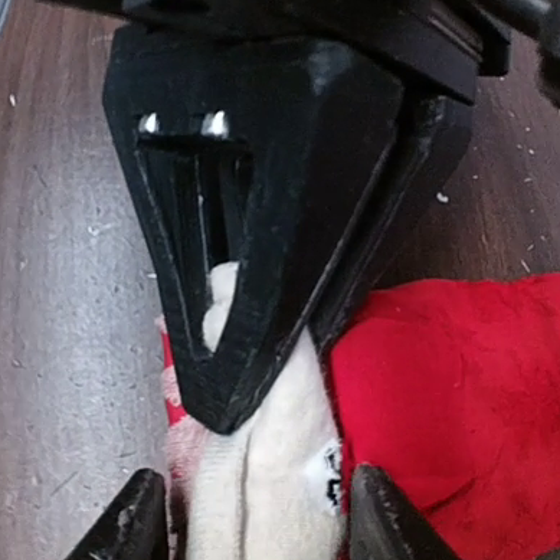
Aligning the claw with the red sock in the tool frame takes 7 cm to the right and 0 cm up.
